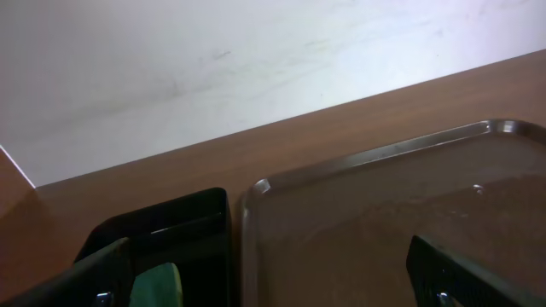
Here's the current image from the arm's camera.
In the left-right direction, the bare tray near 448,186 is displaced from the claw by 21.1cm to the right.
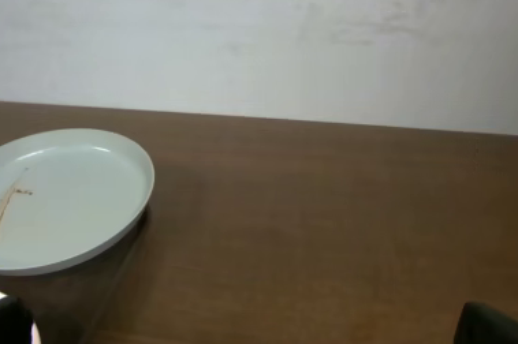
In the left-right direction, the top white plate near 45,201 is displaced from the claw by 18.7cm to the left.
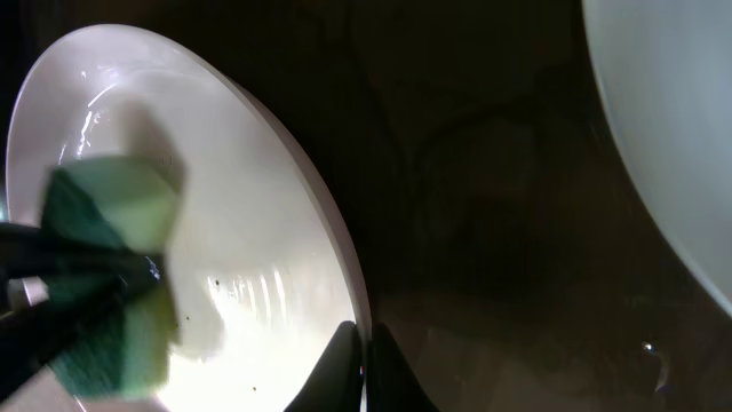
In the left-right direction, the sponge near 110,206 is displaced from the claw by 8.6cm to the left.
